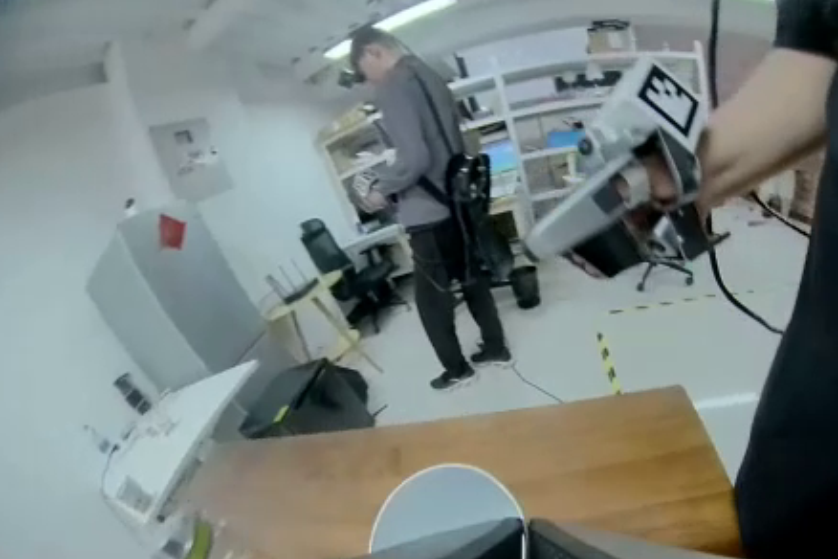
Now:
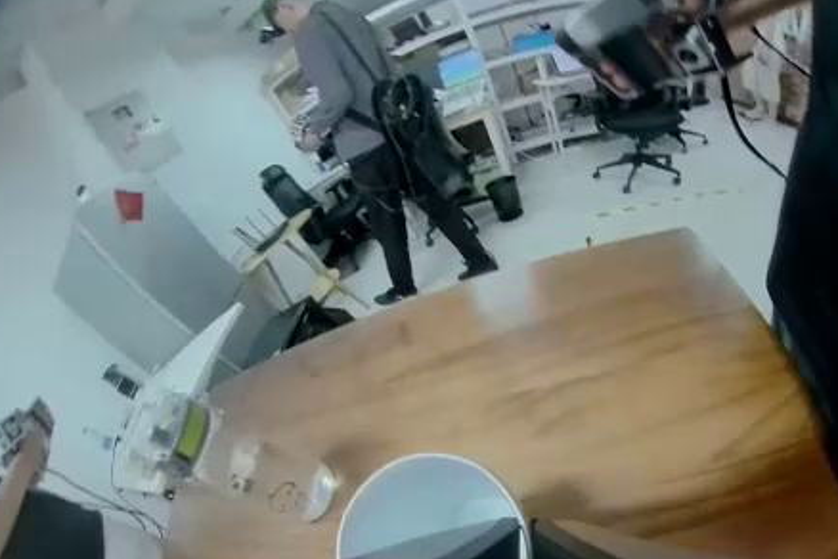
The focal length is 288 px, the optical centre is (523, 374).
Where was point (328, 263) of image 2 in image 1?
[350, 321]
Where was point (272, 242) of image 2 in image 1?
[301, 295]
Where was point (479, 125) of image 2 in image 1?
[508, 215]
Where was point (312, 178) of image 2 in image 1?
[350, 238]
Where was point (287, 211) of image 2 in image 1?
[322, 267]
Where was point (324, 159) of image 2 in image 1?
[364, 222]
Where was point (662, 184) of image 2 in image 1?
[675, 284]
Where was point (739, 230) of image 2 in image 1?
[747, 334]
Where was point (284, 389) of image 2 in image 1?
[279, 480]
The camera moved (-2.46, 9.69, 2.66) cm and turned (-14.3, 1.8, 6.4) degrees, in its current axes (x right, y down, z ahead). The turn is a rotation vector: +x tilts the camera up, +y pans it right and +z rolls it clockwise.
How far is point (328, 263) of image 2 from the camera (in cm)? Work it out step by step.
Same point in image 1: (350, 321)
Lens distortion: too large to triangulate
Depth by eye ≈ 233.2 cm
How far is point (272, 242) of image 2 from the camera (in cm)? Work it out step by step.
Same point in image 1: (301, 295)
Lens distortion: too large to triangulate
Depth by eye ≈ 123.4 cm
